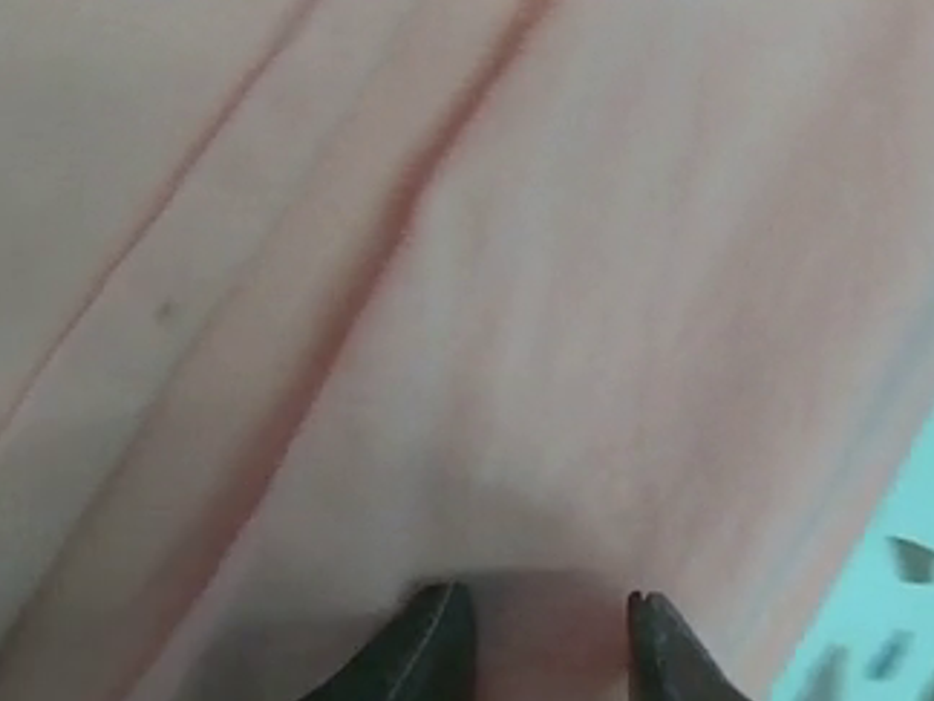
fingertip-to-pink cloth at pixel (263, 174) lateral offset - 2.9 cm to the left
gripper advance to level with the pink cloth - 2.3 cm
